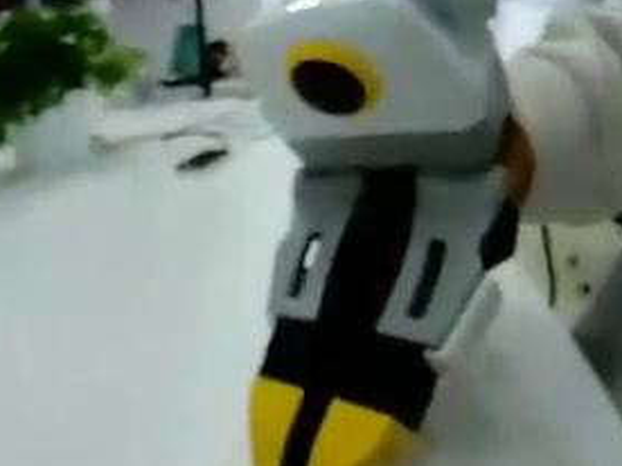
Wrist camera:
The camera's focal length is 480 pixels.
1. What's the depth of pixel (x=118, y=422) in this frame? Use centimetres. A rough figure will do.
18 cm
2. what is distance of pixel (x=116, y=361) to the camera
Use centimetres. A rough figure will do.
22 cm
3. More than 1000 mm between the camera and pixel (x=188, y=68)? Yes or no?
yes
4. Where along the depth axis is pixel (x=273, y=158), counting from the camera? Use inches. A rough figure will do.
27 in
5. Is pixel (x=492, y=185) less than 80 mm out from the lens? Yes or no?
no
